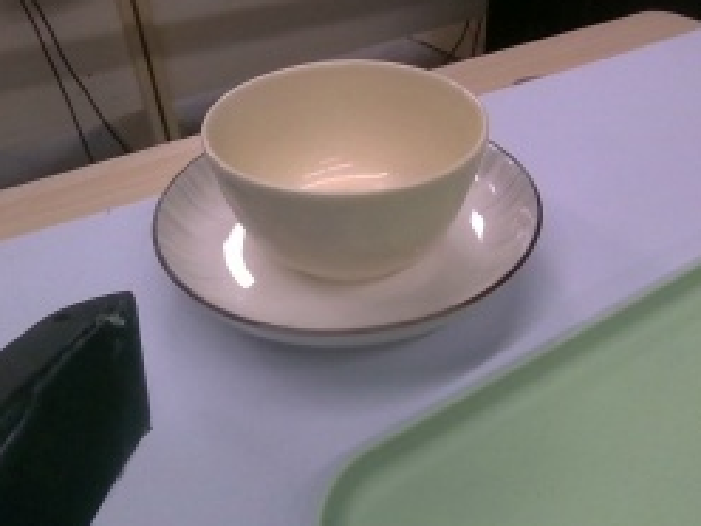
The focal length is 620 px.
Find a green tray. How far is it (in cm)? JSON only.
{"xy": [563, 496], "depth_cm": 20.3}
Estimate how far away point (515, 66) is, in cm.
53.8
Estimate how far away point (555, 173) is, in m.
0.362
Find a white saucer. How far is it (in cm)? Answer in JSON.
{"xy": [295, 309], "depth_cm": 26.9}
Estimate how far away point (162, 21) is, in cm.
134.5
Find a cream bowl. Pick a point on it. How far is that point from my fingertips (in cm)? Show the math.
Where the fingertips would meet: pixel (420, 315), depth ≈ 11.4 cm
Cream bowl: pixel (343, 139), depth ≈ 31.9 cm
Ahead = object depth - fingertip depth = 31.9 - 11.4 = 20.5 cm
Right of the fingertips ≈ -2.2 cm
Down from the fingertips ≈ -7.7 cm
Straight-line distance = √(ahead² + right² + down²) = √(20.5² + (-2.2)² + (-7.7)²) = 22.0 cm
